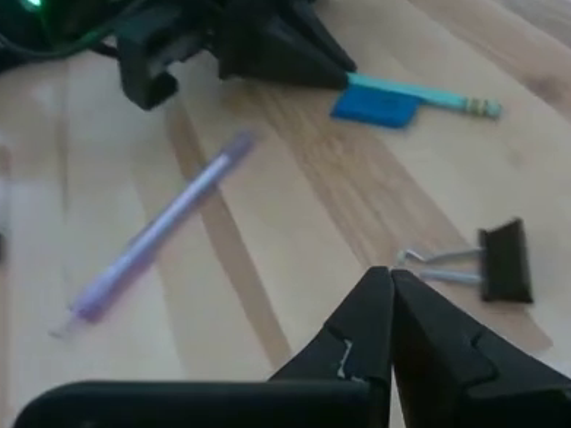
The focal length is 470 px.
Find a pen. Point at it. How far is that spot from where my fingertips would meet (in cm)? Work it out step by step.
Where the fingertips would meet: at (390, 286), depth ≈ 10.9 cm
Pen: at (95, 301), depth ≈ 22.4 cm
Forward = object depth − fingertip depth = 22.4 − 10.9 = 11.5 cm
Right of the fingertips ≈ -12.9 cm
Down from the fingertips ≈ 2.7 cm
Total distance = √(forward² + right² + down²) = √(11.5² + (-12.9)² + 2.7²) = 17.5 cm
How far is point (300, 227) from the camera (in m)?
0.234
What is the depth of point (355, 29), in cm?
33.5
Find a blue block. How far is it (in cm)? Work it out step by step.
Pixel: (367, 105)
Edges: (338, 100), (413, 113)
Size in the image = √((413 − 338)² + (113 − 100)²) = 76 px
Actual size ≈ 4.6 cm
Distance = focal length × actual size / size in the image = 470 × 4.6 / 76 = 28.4 cm
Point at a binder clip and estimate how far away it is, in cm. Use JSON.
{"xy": [504, 276], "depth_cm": 18.9}
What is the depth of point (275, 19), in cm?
28.5
